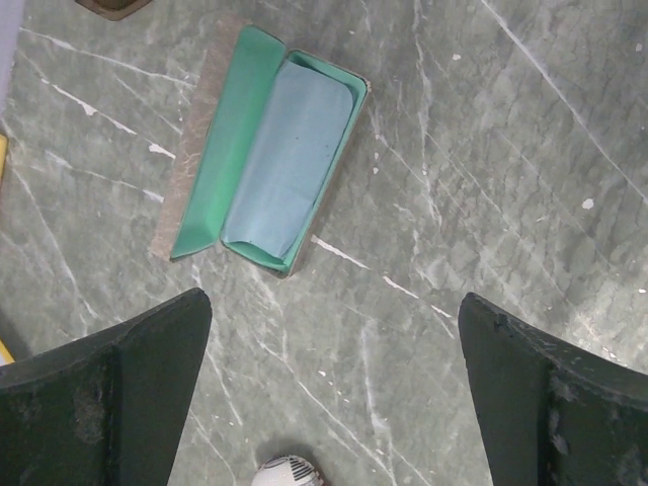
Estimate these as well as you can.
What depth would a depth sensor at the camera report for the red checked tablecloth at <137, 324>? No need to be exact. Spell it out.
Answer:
Not in this picture
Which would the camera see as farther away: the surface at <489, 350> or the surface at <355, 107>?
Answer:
The surface at <355, 107>
